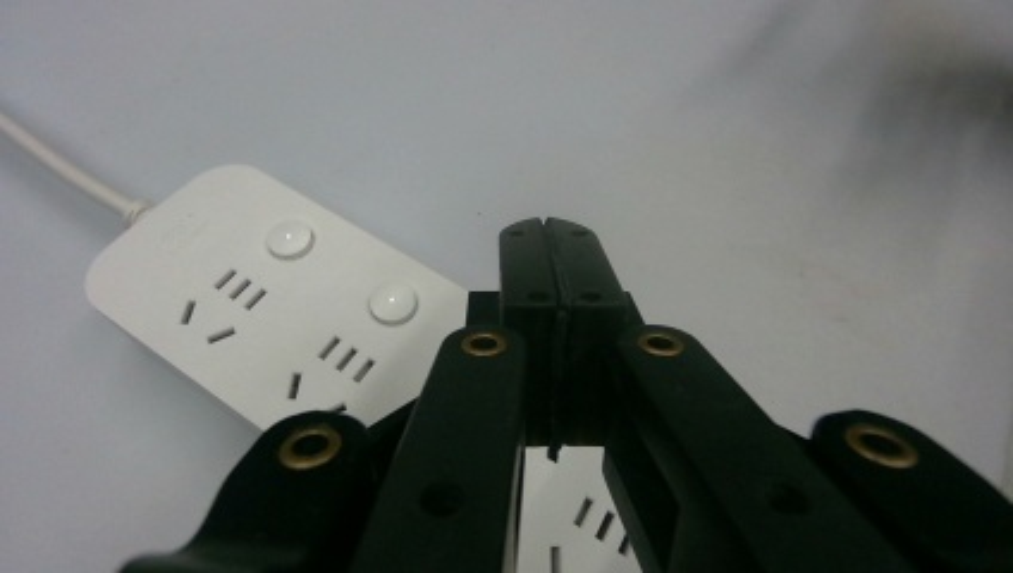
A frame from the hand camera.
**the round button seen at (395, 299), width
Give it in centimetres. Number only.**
1.4

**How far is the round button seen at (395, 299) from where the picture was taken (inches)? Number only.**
6.3

